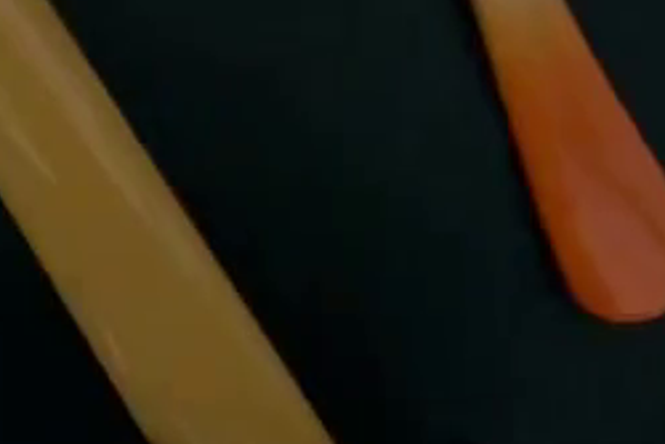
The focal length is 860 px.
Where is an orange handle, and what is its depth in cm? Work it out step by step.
Position in the image: (219, 405)
Edge pixels: (14, 217), (136, 142)
Span in pixels = √((136 − 14)² + (217 − 142)²) = 143 px
True span ≈ 1.5 cm
Distance from the camera = focal length × true span ÷ span in pixels = 860 × 1.5 ÷ 143 = 9.0 cm
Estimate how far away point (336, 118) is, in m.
0.102
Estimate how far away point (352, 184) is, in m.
0.104
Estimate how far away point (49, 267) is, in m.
0.091
